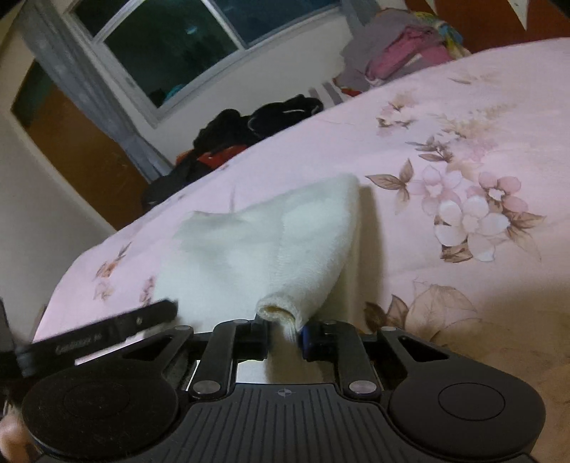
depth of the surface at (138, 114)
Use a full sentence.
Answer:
The z-distance from the camera to the surface at (138, 114) is 1.642m.
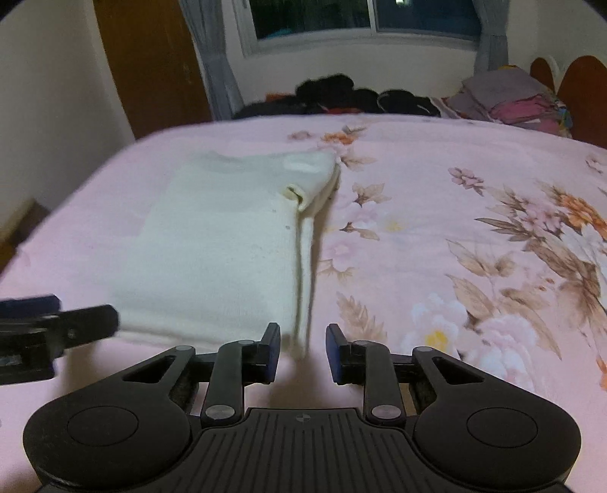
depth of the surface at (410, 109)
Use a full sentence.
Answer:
The z-distance from the camera to the surface at (410, 109) is 1.074m.
